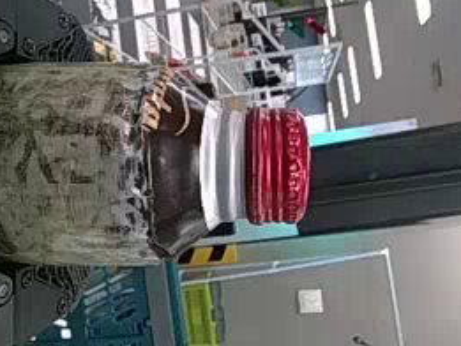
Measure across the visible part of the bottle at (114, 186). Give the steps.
Physical span: about 6.7 cm
Edge pixels: (114, 66), (114, 263)
Span in pixels = 263 - 66 = 197 px
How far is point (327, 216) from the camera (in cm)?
144.9
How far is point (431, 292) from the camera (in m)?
2.02
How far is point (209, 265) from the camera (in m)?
2.18
